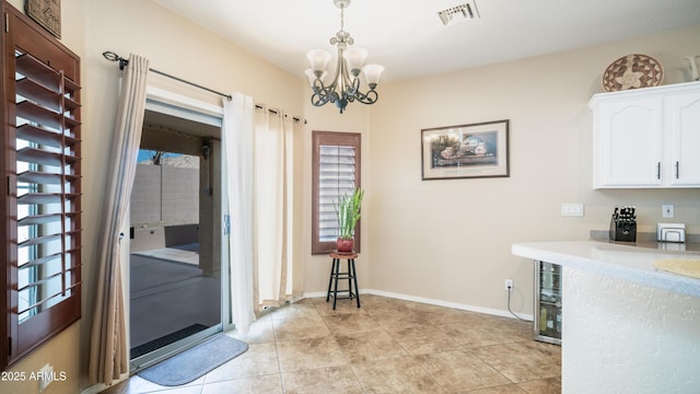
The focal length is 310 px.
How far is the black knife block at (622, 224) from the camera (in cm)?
269.7
